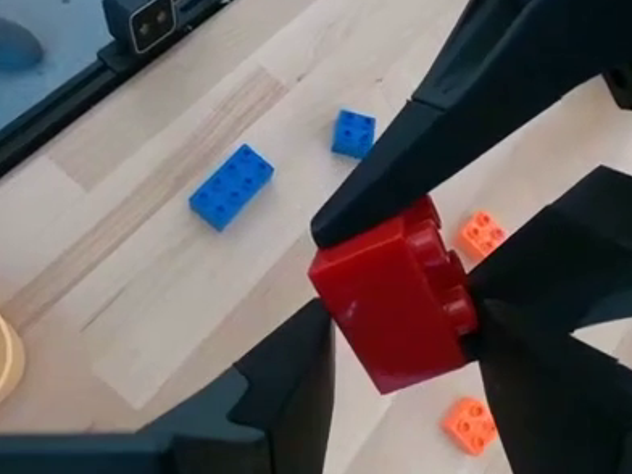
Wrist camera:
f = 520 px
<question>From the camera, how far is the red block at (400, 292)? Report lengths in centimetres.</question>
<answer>9.7 centimetres</answer>
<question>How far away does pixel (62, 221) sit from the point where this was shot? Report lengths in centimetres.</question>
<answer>39.5 centimetres</answer>
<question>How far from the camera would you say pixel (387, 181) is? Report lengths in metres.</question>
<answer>0.097 metres</answer>
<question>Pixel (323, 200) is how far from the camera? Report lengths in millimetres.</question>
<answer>438 millimetres</answer>
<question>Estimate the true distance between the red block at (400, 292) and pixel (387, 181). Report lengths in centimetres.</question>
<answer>2.1 centimetres</answer>
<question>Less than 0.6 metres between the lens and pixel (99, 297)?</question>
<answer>yes</answer>
